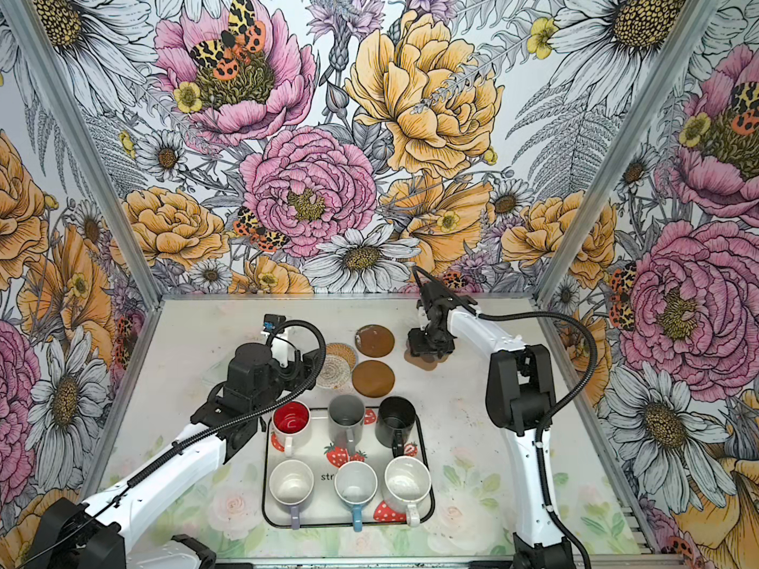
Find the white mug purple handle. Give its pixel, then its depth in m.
(291, 482), 0.866 m
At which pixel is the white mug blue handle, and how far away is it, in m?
(356, 485), 0.865 m
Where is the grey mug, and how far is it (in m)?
(345, 414), 0.910 m
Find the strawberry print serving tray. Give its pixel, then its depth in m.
(322, 484), 0.878 m
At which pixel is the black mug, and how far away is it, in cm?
(395, 419), 94.8 cm
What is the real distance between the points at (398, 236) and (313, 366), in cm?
56.3
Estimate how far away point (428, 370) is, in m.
1.077
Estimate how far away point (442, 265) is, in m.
1.210
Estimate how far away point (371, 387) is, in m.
1.035
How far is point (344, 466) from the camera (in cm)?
79.3
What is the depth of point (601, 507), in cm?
84.7
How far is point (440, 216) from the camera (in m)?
1.082
